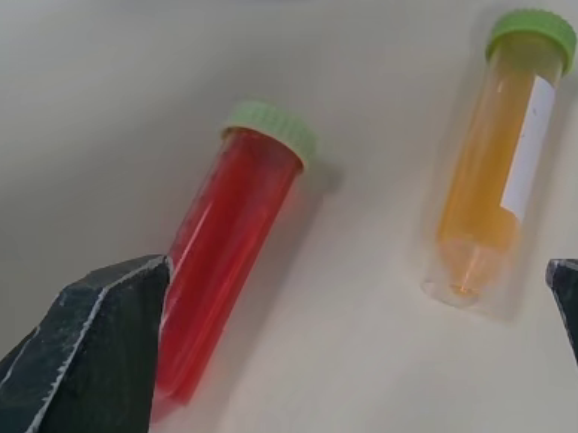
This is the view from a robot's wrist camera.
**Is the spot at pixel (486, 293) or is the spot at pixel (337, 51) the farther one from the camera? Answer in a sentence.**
The spot at pixel (337, 51), it's more distant.

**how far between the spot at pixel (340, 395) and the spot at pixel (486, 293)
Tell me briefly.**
Estimated: 6.7 centimetres.

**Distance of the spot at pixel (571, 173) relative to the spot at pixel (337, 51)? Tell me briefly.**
Just about 11.2 centimetres.

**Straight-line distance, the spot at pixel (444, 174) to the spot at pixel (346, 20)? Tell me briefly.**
About 8.6 centimetres, straight-line.

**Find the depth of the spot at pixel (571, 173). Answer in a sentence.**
The spot at pixel (571, 173) sits about 23.6 centimetres away.

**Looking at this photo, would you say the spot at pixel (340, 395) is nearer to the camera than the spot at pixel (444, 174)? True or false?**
true

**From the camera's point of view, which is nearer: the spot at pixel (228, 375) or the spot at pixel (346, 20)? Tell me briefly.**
Should be the spot at pixel (228, 375).

